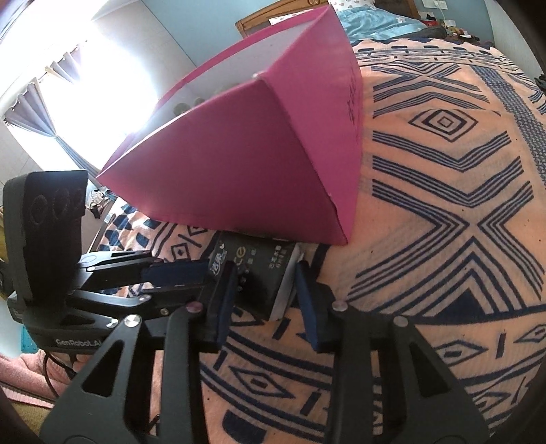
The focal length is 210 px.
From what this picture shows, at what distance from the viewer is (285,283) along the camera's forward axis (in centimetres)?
11.2

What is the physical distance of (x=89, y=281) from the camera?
0.11 m

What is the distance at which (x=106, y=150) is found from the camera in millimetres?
1842

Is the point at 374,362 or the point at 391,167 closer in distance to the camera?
the point at 374,362

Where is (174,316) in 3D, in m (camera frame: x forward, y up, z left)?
(0.068, -0.039, 0.034)

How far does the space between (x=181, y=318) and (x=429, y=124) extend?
8.45 inches

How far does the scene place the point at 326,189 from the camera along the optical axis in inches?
3.11

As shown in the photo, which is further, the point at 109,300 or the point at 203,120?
the point at 109,300

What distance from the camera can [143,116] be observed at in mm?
2045

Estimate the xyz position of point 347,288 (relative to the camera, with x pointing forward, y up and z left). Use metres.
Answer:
(0.106, -0.042, -0.047)

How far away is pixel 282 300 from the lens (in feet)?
0.37

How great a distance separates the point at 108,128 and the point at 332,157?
8.773 ft

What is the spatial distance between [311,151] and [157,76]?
2.84m

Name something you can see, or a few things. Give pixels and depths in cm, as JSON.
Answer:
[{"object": "blanket", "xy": [444, 205], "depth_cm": 9.4}, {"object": "box", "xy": [256, 154], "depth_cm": 7.4}, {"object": "pack", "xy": [259, 273], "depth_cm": 11.8}]

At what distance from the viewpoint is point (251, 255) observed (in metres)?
0.13

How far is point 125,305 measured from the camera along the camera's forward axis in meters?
0.09

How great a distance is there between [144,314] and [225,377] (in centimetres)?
6.8
